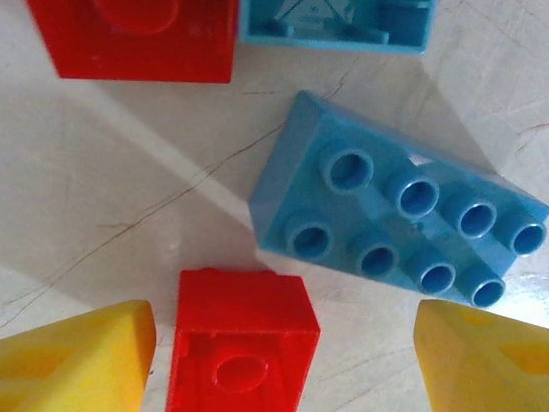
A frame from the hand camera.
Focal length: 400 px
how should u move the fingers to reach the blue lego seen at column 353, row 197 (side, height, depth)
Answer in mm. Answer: Right 14 mm, up 33 mm, forward 1 mm
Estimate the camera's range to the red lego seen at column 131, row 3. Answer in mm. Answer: Roughly 63 mm
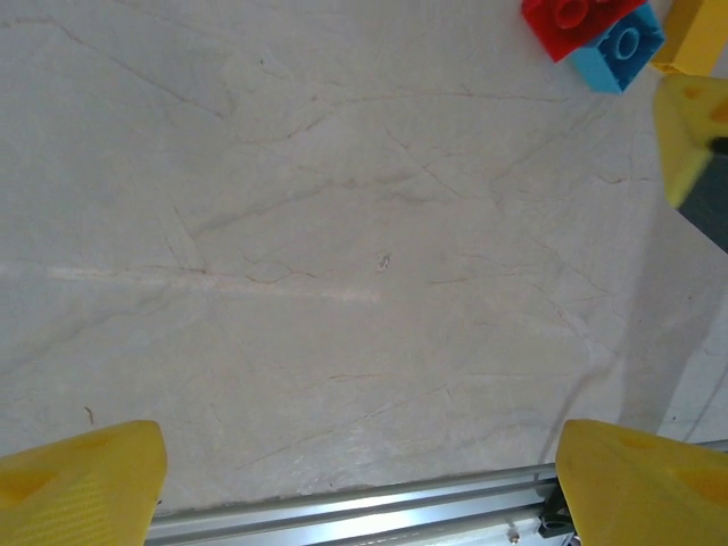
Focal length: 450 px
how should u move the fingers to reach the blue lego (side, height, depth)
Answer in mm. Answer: Right 120 mm, up 71 mm, forward 164 mm
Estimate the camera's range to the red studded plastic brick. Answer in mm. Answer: Roughly 199 mm
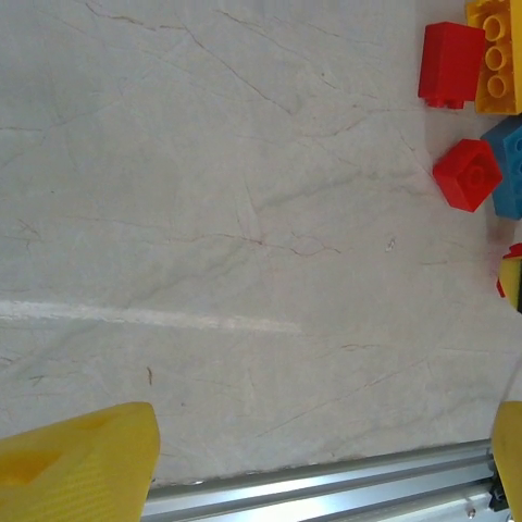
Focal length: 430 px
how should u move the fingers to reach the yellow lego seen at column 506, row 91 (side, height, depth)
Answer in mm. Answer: Right 108 mm, up 53 mm, forward 200 mm
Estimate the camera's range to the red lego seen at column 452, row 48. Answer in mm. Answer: Roughly 231 mm
